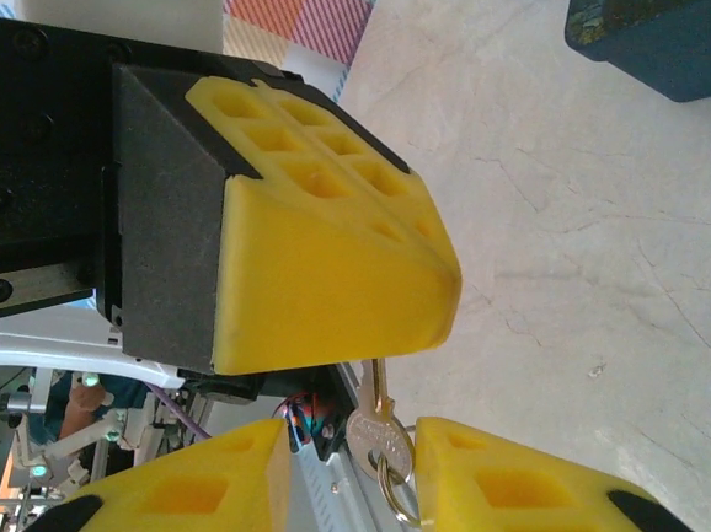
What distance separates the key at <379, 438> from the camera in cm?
9.5
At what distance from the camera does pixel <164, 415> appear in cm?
135.1
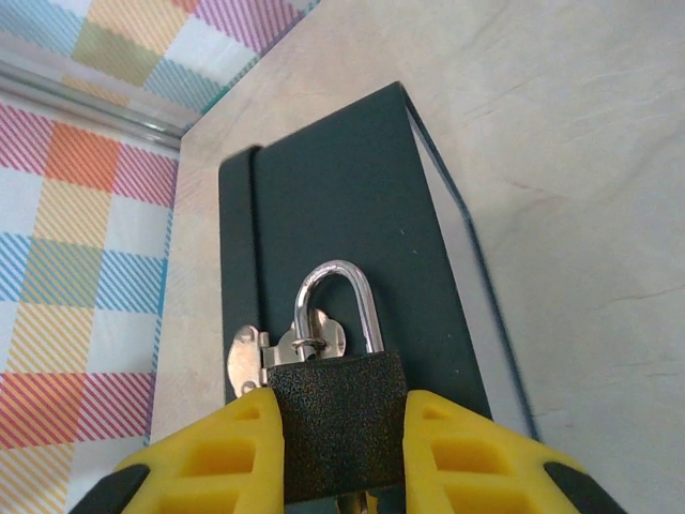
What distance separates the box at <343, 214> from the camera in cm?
13.2
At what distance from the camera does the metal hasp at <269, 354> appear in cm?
12.6
